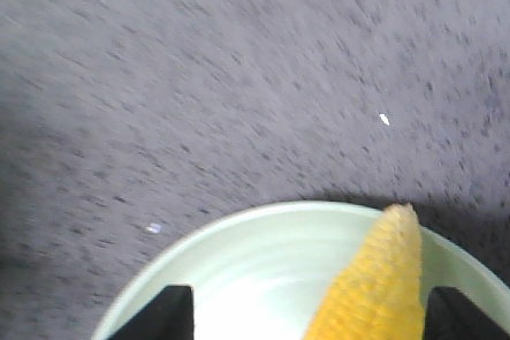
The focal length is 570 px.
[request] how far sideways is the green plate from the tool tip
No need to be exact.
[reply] 2 centimetres left
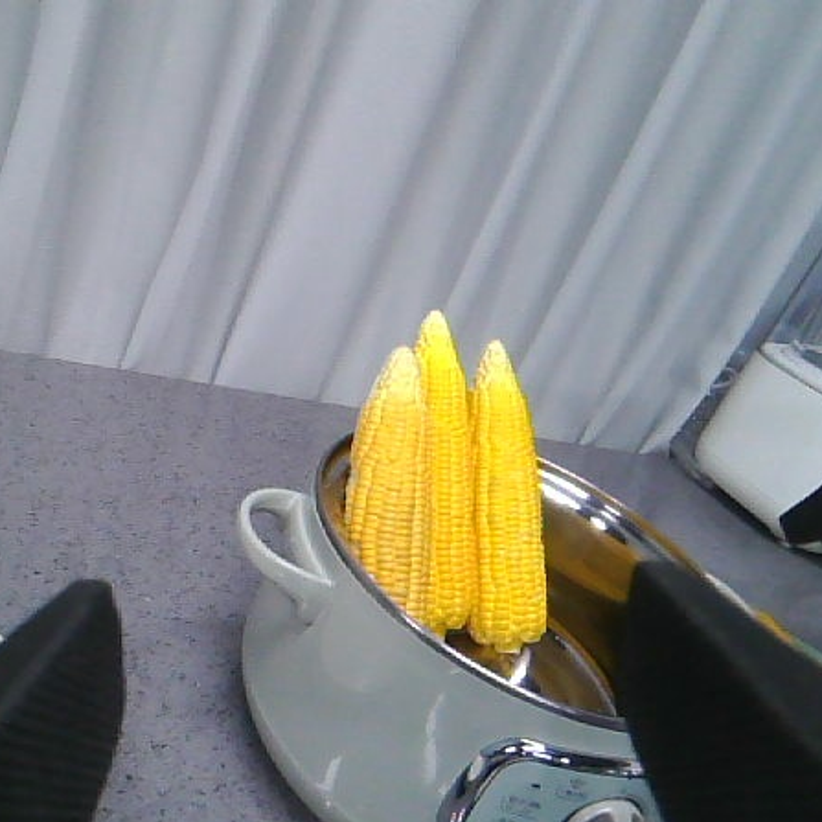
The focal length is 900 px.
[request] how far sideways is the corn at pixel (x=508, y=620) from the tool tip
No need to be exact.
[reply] 8 centimetres right
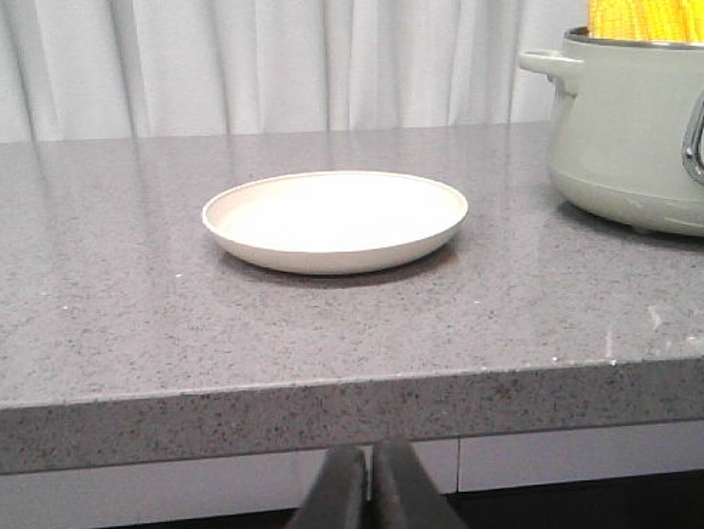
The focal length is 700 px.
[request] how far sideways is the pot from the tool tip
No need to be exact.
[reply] 22 centimetres right
